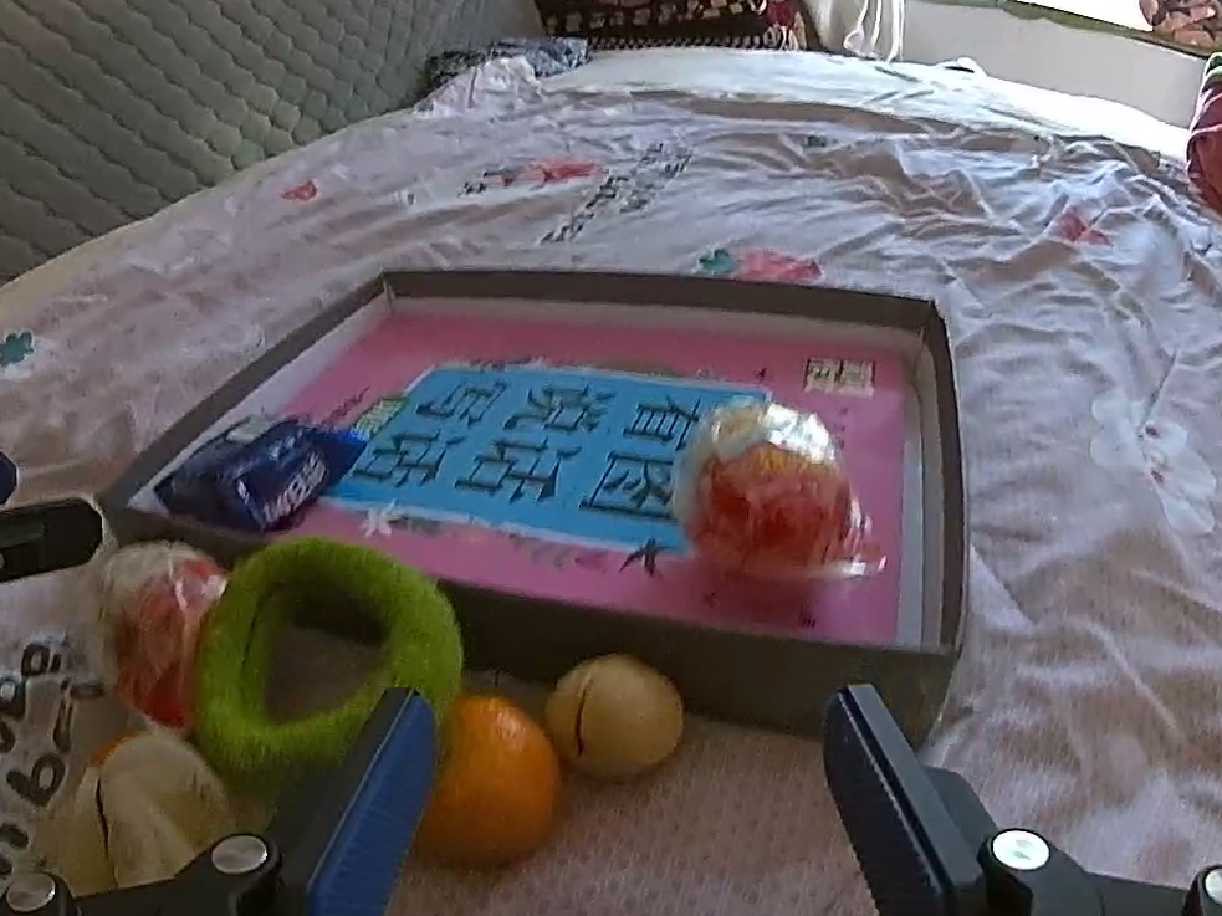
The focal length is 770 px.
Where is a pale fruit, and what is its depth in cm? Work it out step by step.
Position in the image: (619, 712)
Edge pixels: (586, 661), (645, 776)
Apparent size = sqrt((645 - 586)**2 + (776 - 661)**2) = 129 px
True size ~ 3.1 cm
Depth = focal length * true size / apparent size = 770 * 3.1 / 129 = 18.5 cm
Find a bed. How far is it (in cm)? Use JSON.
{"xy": [1079, 331], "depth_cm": 37.2}
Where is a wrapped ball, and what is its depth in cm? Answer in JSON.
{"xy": [775, 492], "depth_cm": 19.6}
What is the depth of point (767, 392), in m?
0.324
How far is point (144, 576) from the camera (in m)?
0.178
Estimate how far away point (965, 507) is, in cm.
20.4
